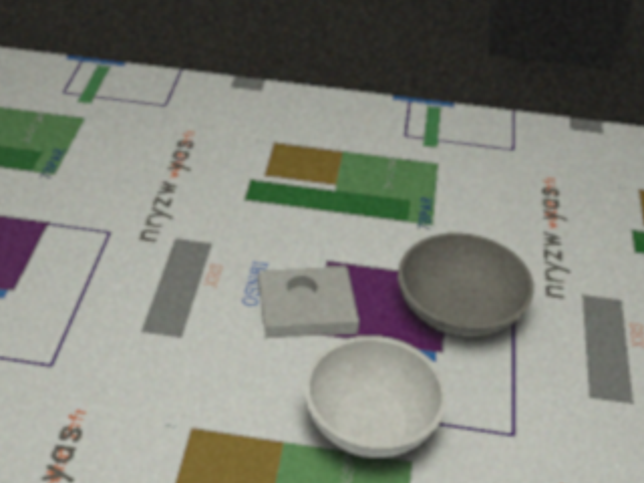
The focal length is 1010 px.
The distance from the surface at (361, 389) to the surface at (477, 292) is 12.2 cm.
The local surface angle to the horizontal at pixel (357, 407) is 0 degrees.
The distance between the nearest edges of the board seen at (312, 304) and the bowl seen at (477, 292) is 3.2 cm.
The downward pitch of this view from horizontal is 42 degrees.
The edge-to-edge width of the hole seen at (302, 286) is 2.1 cm.
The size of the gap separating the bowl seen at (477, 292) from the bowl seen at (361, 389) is 3.2 cm.
